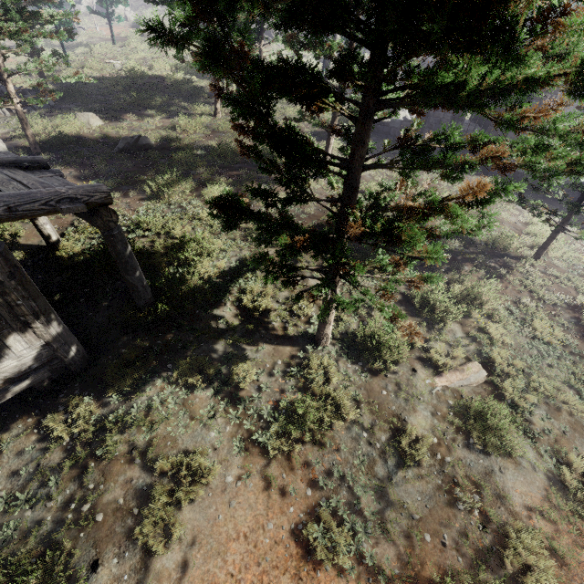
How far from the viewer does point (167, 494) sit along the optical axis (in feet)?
16.5

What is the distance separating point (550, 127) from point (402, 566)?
272 inches

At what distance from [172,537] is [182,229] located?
8.79 m

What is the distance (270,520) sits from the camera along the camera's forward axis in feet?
16.7

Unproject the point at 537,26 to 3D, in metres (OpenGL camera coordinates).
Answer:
(1.42, 1.54, -1.69)

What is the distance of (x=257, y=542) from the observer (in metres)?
4.84

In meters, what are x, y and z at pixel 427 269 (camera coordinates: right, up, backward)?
(4.99, 0.82, -10.75)

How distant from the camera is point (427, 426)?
6.51 metres

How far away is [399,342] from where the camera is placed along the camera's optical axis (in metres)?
7.98

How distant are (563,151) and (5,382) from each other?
10.2 m

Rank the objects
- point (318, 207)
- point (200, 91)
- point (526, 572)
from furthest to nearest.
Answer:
point (200, 91), point (318, 207), point (526, 572)

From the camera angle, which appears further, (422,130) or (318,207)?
(422,130)

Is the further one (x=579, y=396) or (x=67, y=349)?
(x=579, y=396)

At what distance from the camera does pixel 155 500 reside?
4.95 m

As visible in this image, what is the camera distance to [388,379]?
23.9 ft

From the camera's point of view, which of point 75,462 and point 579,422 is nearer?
point 75,462

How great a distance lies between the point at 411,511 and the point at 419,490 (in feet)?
1.32

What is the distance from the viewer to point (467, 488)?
18.7ft

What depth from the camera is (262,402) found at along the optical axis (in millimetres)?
6453

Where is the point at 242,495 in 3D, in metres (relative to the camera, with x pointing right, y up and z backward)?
(-0.89, -3.65, -5.23)

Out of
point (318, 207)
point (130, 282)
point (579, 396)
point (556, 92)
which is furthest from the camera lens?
point (556, 92)

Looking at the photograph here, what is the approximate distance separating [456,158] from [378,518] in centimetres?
628

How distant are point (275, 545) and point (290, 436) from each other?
66.6 inches
